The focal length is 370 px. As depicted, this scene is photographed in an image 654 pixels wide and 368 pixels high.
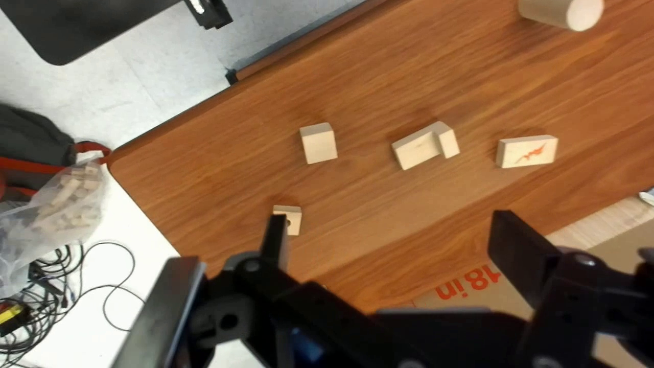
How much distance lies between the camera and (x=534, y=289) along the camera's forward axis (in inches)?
5.13

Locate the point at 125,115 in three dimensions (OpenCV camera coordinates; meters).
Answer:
(-0.571, -0.197, 1.064)

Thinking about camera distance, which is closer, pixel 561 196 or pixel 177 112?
pixel 561 196

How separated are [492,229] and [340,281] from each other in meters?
0.328

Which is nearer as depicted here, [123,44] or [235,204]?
[235,204]

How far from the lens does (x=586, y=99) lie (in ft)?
1.327

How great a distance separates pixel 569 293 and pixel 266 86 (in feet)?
1.018

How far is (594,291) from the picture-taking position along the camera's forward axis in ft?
0.317

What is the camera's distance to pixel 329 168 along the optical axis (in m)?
0.400

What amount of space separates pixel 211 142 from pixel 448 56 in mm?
248

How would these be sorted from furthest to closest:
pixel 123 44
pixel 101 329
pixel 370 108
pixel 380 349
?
1. pixel 101 329
2. pixel 123 44
3. pixel 370 108
4. pixel 380 349

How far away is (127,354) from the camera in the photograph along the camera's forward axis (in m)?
0.080

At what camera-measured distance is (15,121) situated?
99.2 centimetres

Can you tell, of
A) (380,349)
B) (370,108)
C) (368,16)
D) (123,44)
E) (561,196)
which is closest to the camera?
(380,349)

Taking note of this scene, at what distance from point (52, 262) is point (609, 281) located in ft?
4.897

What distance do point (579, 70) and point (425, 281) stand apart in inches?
11.67

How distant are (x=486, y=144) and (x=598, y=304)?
349mm

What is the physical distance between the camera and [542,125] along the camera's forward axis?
0.412m

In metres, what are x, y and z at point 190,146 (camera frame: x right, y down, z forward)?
(-0.135, -0.038, 0.371)

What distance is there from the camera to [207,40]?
100.7cm

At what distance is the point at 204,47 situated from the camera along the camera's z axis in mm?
1014

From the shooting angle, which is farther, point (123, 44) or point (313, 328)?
point (123, 44)

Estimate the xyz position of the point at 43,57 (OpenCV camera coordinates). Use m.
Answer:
(-0.272, -0.122, 0.360)
